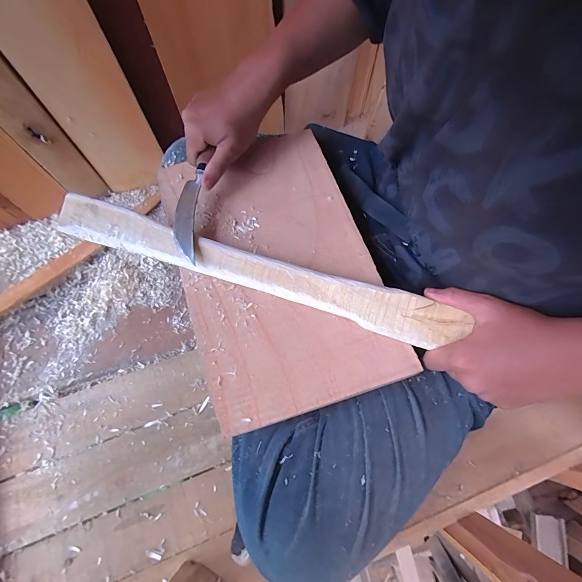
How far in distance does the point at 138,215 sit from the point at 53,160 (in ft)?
1.008

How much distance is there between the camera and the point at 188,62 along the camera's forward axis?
49.3 cm

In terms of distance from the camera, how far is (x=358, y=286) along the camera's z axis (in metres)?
0.330

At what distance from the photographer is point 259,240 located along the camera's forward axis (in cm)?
37.8

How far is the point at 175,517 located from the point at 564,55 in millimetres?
600

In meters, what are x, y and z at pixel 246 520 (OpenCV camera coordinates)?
(-0.039, 0.202, 0.293)

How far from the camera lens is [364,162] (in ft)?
1.523

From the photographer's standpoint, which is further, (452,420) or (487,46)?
(452,420)

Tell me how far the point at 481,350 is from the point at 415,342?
5.6cm

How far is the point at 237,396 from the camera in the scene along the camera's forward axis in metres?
0.313

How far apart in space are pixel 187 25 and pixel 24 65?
22.3 centimetres

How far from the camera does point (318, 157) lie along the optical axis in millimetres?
420

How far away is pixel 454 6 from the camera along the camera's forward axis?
189 millimetres

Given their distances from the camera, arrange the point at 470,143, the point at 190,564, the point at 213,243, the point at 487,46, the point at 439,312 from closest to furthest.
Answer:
1. the point at 487,46
2. the point at 470,143
3. the point at 439,312
4. the point at 213,243
5. the point at 190,564

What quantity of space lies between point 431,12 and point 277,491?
1.233 ft

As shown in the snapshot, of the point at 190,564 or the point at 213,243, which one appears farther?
the point at 190,564

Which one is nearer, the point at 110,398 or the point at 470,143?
the point at 470,143

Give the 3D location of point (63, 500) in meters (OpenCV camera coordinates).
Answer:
(-0.321, 0.296, 0.468)

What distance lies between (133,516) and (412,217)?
0.537 metres

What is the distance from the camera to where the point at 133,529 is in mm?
462

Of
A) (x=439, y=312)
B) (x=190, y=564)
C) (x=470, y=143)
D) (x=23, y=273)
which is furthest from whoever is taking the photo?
(x=23, y=273)

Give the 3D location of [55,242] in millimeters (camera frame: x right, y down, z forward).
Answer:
(-429, -88, 606)

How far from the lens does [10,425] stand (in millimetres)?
501
